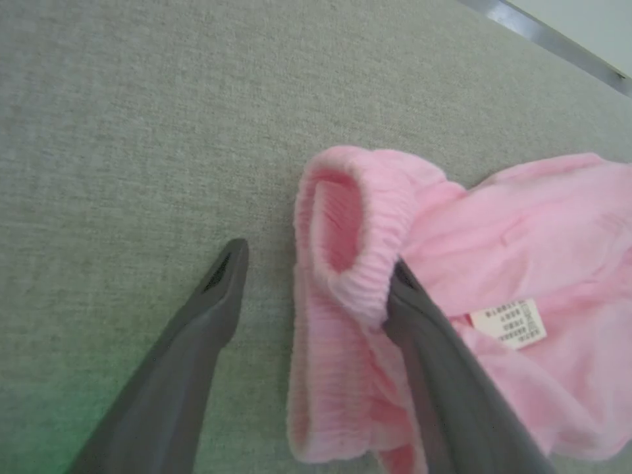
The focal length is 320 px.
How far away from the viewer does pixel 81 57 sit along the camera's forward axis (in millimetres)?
98

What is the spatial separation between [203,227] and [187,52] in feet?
0.225

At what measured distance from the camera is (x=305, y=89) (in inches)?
5.27

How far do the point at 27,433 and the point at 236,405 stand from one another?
5.3 centimetres

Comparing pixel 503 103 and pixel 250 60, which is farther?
pixel 503 103

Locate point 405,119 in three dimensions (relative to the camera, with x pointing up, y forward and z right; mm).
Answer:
(57, 155, 43)

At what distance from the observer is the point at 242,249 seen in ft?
0.326

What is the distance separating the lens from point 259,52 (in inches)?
5.07

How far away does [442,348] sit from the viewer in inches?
2.82

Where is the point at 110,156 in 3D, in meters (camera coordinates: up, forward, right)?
(0.026, 0.095, -0.065)

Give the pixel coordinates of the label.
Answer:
[508,323]

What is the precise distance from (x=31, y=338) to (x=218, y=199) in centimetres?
6.4

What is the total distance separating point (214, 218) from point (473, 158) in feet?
0.450

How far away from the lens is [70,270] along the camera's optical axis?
8.5 centimetres

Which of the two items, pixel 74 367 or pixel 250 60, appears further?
pixel 250 60

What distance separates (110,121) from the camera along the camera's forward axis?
3.84 inches

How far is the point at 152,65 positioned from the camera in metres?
0.108

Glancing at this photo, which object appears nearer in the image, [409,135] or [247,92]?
[247,92]
